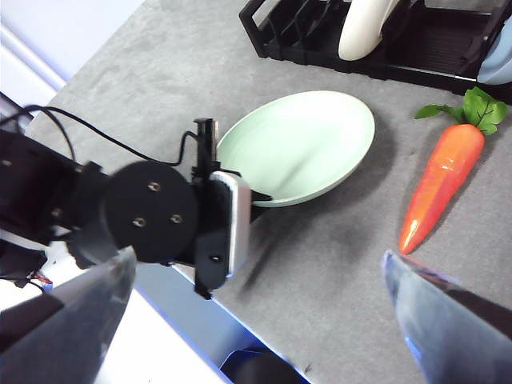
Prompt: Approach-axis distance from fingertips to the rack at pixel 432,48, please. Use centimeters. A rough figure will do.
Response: 37 cm

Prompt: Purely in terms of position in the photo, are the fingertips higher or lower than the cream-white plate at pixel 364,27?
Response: lower

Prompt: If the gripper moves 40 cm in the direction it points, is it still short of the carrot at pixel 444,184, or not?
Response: no

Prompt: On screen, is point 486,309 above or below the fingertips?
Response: below

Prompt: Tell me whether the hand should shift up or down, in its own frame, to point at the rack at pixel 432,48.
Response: up

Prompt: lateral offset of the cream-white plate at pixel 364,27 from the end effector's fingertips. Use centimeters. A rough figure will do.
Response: right 11 cm

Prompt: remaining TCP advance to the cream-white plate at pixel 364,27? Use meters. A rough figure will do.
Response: 0.30 m

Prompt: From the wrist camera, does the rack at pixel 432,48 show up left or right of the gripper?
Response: right

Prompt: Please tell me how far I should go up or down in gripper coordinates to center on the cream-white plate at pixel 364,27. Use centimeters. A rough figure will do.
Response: up 9 cm

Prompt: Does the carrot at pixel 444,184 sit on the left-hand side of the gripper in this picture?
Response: no

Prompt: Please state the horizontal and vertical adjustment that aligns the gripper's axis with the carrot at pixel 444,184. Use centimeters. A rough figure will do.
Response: right 17 cm / down 5 cm

